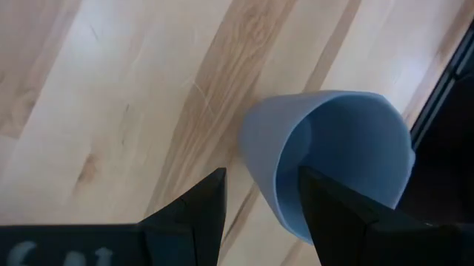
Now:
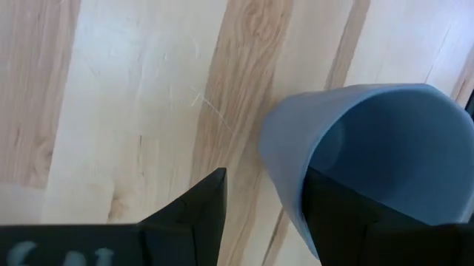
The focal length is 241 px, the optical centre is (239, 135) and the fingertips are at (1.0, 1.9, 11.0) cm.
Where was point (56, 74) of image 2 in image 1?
[57, 30]
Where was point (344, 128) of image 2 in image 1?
[311, 125]
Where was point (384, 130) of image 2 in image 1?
[345, 130]
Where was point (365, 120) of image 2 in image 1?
[332, 119]
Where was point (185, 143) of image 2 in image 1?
[169, 120]
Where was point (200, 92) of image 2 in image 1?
[191, 76]
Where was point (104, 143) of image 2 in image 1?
[90, 106]
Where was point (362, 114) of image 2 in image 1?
[327, 113]
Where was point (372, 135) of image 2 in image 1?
[335, 134]
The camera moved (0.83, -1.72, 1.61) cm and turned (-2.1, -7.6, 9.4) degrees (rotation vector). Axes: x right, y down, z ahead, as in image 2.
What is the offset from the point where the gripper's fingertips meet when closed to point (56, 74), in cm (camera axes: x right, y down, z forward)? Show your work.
In image 1: (57, 30)
Lens distortion: small
With the camera's turn undone = (57, 30) rotated by (2.1, 7.6, -9.4) degrees = (87, 56)
Shift in x = 87 - 56 = 31 px
Pixels from centre = 87 - 239 = -152 px
Depth = (focal length * move right - pixels from centre * move ahead) / shift = (241 * 0.83 - (-152) * 1.61) / 31 = (200.03 - (-244.72)) / 31 = 444.75 / 31 = 14.3 cm
Right of the camera ≈ -11.0 cm
Down from the camera ≈ -3.7 cm
From the fingertips = (right, down, depth) - fingertips = (-11.0, -3.7, 14.3) - (1.0, 1.9, 11.0) = (-12.0, -5.6, 3.3) cm
Between the fingers? no
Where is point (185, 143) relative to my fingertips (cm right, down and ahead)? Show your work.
In image 1: (169, 120)
Lens distortion: small
With the camera's turn undone = (169, 120) rotated by (2.1, 7.6, -9.4) degrees = (200, 120)
Shift in y = 120 - 143 = -23 px
Pixels from centre = 120 - 135 = -15 px
Depth = (focal length * move down - pixels from centre * move ahead) / shift = (241 * (-1.72) - (-15) * 1.61) / (-23) = (-414.52 - (-24.15)) / (-23) = -390.37 / (-23) = 17.0 cm
Right of the camera = (x - centre x) * depth / focal length = (185 - 239) * 17.0 / 241 = -3.8 cm
Down from the camera = (y - centre y) * depth / focal length = (143 - 135) * 17.0 / 241 = 0.6 cm
From the fingertips = (right, down, depth) - fingertips = (-3.8, 0.6, 17.0) - (1.0, 1.9, 11.0) = (-4.8, -1.3, 6.0) cm
Between the fingers? no
